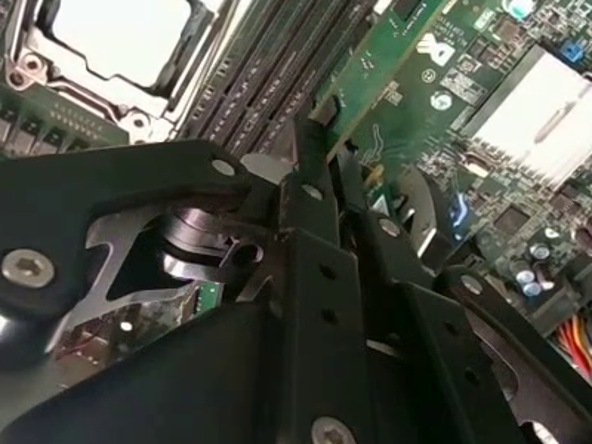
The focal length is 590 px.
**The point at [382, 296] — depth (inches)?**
About 4.4 inches.

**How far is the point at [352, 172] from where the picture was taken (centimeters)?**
About 15.1 centimeters from the camera.

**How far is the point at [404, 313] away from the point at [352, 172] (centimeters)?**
roughly 5.7 centimeters

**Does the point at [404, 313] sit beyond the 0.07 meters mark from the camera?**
Yep.

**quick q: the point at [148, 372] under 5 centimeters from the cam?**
Nope.

